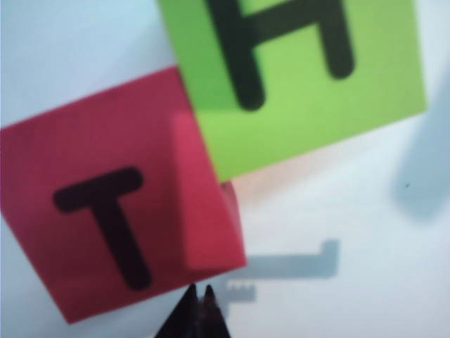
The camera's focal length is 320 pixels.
the red block seen at (117, 210) left or right of hand: Left.
required vertical TCP shift to the red block seen at (117, 210), wrist frame: Up by 3 cm.
side offset from the gripper to the green block seen at (311, 108): Right by 3 cm.
the green block seen at (311, 108) depth estimate: 7 cm.
sensor-to-red block seen at (117, 210) distance: 8 cm.
tool-frame up/down offset to the green block seen at (311, 108): Up by 6 cm.
